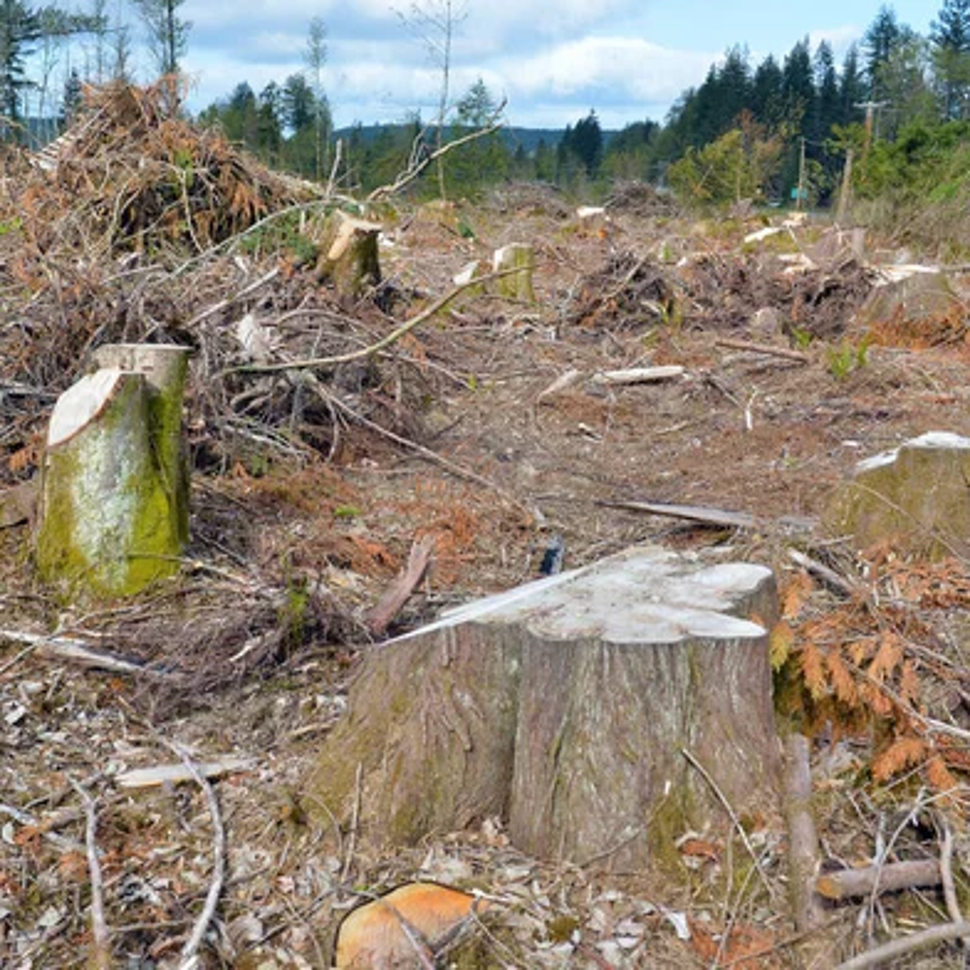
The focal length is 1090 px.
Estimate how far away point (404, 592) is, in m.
3.887
